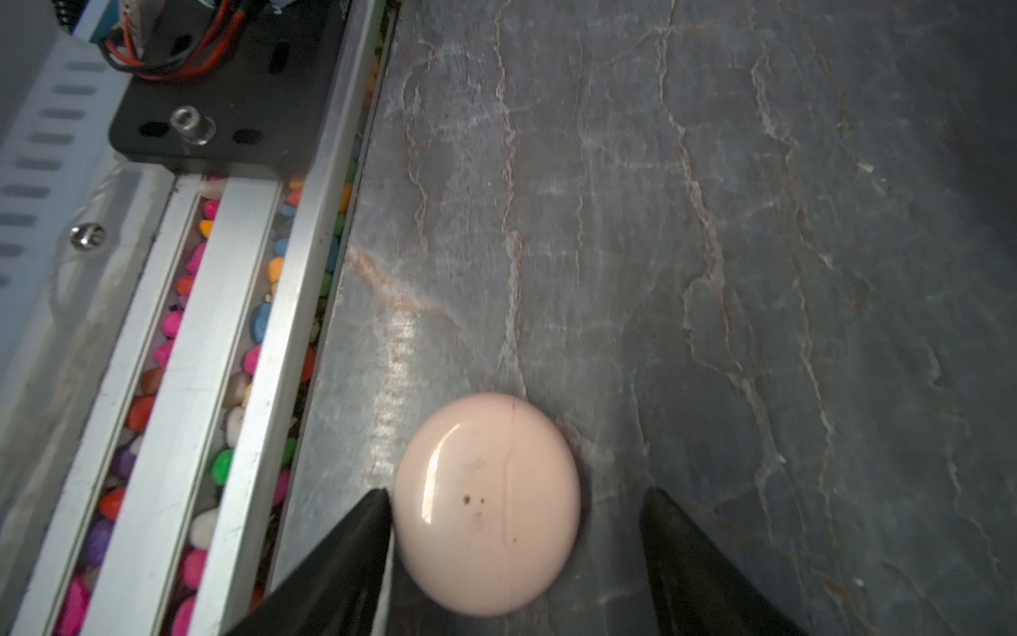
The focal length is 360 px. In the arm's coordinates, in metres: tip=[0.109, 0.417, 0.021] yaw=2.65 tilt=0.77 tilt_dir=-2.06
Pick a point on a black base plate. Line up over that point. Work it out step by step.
Black base plate: pixel (262, 96)
Spot straight below the gripper: (510, 509)
Gap right in the picture ≈ -0.095 m
Gap up in the picture ≈ 0.133 m
Picture right, in the arm's axes = (cos(yaw), sin(yaw)) = (cos(2.65), sin(2.65)) = (-0.882, 0.472)
Picture up, in the arm's axes = (-sin(yaw), cos(yaw)) = (-0.472, -0.882)
Move = gap right * picture right + gap up * picture up = -0.095 * (-0.882, 0.472) + 0.133 * (-0.472, -0.882) = (0.021, -0.162) m
New position = tip + move = (0.109, 0.417) + (0.021, -0.162) = (0.130, 0.255) m
Length of the move = sqrt(0.021^2 + (-0.162)^2) = 0.163 m
Already lined up (within 0.02 m)? 0.163 >= 0.02, so no
